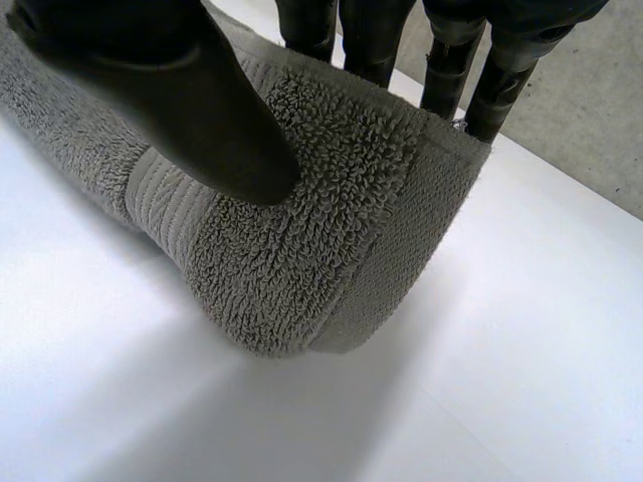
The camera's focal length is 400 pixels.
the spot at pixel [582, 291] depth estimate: 14.2 inches
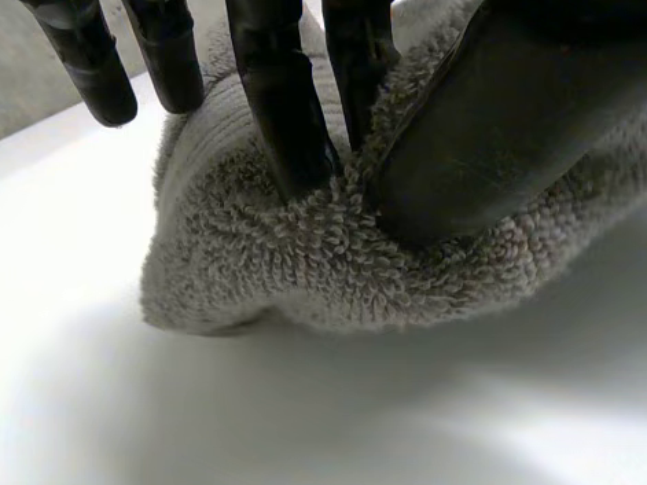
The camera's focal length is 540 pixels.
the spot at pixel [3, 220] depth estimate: 14.8 inches
